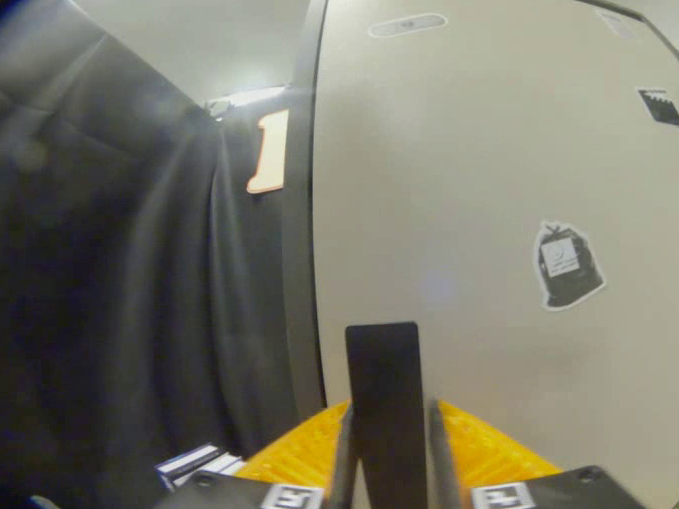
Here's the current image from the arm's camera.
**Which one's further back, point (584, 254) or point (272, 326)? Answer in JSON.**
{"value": "point (272, 326)"}

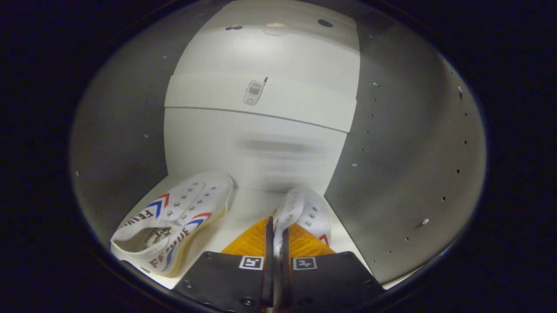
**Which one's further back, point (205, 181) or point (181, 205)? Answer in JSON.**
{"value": "point (205, 181)"}

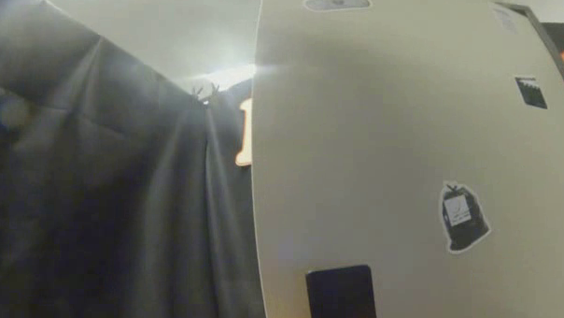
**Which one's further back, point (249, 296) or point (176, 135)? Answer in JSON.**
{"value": "point (176, 135)"}

